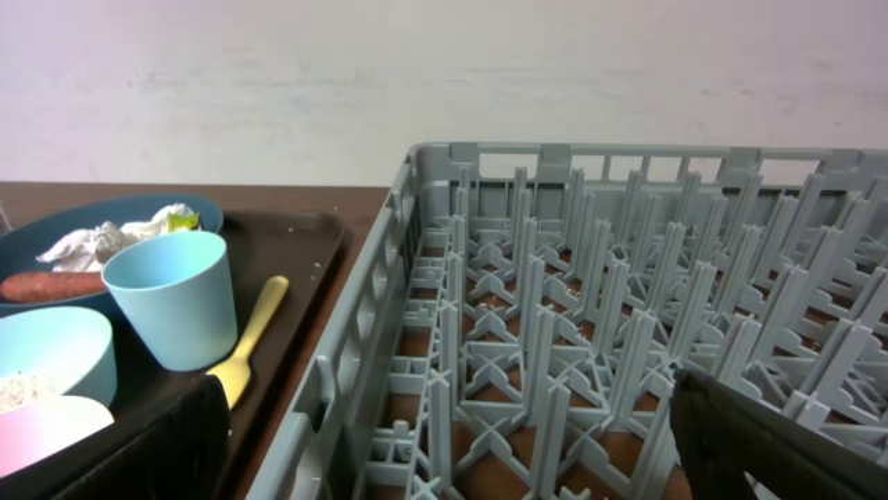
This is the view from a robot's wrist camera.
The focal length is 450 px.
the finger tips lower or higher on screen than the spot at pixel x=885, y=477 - higher
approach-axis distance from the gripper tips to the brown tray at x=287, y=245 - 372 mm
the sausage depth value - 370 mm
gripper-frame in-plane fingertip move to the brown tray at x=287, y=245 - 167 mm to the left, 129 mm down
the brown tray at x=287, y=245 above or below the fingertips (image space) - above
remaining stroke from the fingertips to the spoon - 182 mm
